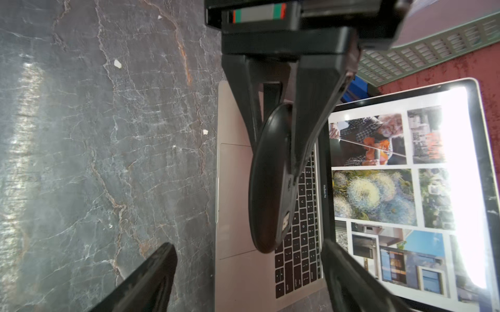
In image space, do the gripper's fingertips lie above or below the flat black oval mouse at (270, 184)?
below
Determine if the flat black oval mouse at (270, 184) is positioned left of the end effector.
nope
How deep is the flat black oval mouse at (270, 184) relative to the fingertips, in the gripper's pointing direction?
3.3 centimetres
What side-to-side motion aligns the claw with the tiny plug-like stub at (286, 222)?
2.9 centimetres right
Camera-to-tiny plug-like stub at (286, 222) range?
13.6 centimetres
